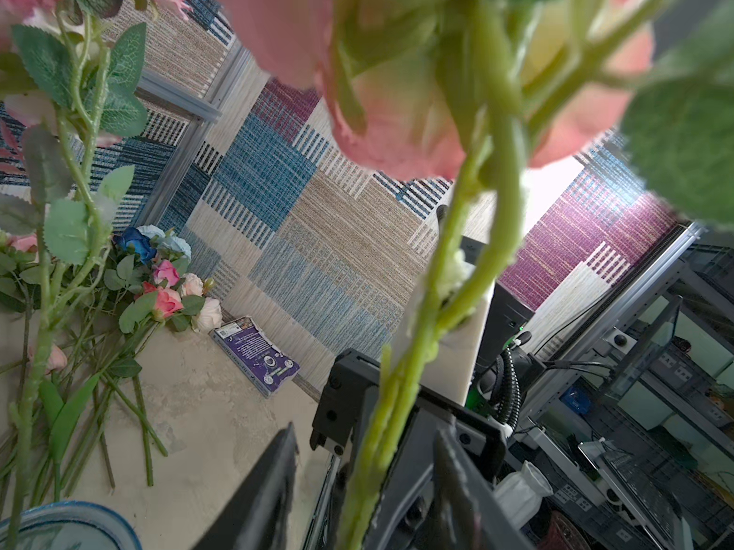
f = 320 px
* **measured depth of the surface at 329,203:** 77.4 centimetres
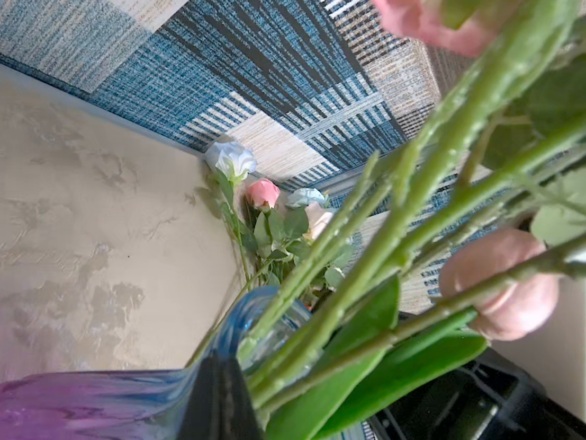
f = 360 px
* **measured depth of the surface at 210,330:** 43.3 centimetres
